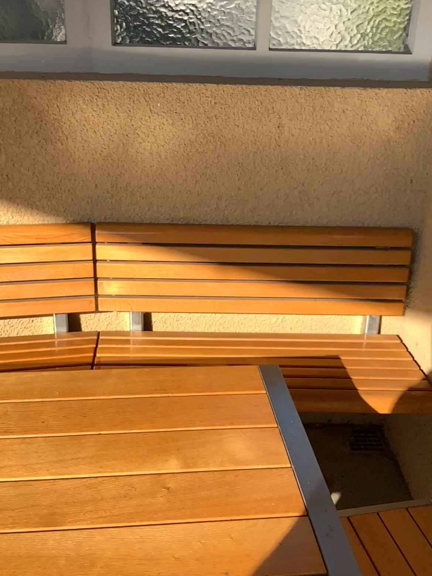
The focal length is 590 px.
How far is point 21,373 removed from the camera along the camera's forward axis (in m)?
1.33

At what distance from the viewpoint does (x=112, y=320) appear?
6.82ft

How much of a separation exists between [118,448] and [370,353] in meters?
1.16

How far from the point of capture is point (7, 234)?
192 cm

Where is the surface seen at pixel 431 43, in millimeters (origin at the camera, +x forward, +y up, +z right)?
(1858, 770, 679)

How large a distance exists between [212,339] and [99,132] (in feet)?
2.56

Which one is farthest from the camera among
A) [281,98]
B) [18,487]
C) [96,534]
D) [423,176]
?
[423,176]

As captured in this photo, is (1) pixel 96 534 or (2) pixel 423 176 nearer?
(1) pixel 96 534

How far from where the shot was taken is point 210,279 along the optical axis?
6.63ft

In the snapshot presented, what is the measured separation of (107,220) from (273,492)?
1.22 meters

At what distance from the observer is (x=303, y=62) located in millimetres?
1940

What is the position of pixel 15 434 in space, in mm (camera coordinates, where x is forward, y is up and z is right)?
(1125, -277, -379)

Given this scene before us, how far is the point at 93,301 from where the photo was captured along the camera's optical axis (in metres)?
2.02

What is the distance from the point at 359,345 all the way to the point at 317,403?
1.27 feet

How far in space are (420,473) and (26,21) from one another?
6.31 feet

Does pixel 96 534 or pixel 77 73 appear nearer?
pixel 96 534

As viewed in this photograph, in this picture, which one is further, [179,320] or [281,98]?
[179,320]

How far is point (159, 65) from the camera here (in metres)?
1.91

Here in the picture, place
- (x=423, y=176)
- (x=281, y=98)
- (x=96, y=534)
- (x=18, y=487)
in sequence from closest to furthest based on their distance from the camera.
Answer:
(x=96, y=534) → (x=18, y=487) → (x=281, y=98) → (x=423, y=176)

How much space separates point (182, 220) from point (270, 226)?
11.9 inches

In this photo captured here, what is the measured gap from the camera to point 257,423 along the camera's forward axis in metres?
1.19

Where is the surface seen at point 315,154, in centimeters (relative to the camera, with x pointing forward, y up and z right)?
(193, 44, 32)

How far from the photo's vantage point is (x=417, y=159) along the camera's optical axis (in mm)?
1943
